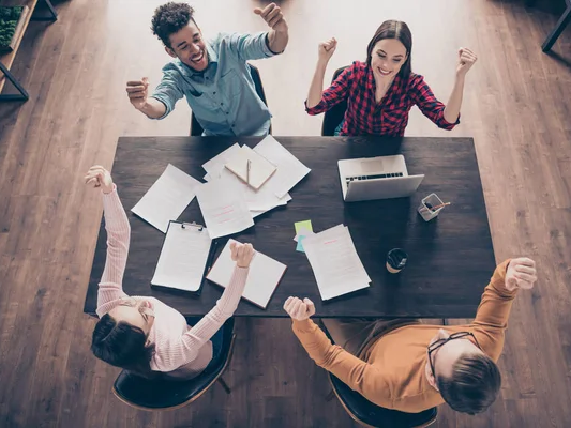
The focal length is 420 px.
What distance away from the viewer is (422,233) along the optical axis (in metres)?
1.84

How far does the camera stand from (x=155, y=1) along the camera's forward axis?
3.68 meters

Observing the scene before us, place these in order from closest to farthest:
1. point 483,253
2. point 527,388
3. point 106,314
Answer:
point 106,314 → point 483,253 → point 527,388

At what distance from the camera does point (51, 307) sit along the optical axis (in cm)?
262

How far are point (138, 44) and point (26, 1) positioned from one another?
0.86 m

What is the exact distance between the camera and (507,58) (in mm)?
3318

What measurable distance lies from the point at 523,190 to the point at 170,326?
2.47m

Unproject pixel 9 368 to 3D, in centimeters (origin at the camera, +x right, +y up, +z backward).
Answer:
(-160, -90, -248)

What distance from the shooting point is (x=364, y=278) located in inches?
69.2

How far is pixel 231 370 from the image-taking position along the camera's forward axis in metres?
2.44

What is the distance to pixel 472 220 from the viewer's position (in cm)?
186

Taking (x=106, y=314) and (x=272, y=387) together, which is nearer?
(x=106, y=314)

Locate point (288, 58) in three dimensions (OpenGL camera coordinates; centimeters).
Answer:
(3, 125, -339)

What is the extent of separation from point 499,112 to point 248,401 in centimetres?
267

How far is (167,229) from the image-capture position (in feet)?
6.16

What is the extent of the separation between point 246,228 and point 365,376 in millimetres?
780

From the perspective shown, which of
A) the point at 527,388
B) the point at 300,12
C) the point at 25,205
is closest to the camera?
the point at 527,388

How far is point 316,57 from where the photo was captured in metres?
3.38

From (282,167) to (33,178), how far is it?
2.02m

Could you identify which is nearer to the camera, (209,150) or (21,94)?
(209,150)

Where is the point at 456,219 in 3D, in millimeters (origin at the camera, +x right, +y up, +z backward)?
(764, -26, -1862)

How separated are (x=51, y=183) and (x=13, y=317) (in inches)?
36.4
